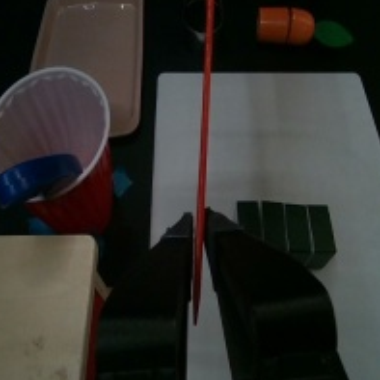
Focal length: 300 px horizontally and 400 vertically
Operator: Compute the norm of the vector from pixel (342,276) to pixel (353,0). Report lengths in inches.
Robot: 13.5 inches
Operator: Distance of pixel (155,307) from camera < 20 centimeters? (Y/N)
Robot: Y
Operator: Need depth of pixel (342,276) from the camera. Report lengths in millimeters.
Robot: 275 millimeters
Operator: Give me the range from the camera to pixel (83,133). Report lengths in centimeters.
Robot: 27.6 centimeters
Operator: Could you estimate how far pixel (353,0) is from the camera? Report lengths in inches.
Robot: 17.4 inches
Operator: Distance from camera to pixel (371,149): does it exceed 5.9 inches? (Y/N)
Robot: Y
